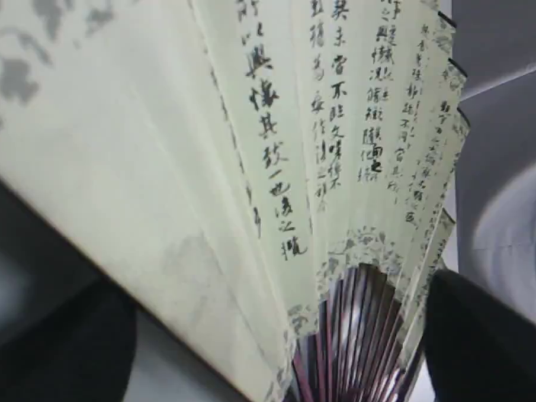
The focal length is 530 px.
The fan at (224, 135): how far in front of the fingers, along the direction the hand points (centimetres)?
4.4 centimetres
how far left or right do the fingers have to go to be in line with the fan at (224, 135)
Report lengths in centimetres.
1.6 centimetres left
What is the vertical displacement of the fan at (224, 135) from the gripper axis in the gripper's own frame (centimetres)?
3.0 centimetres up
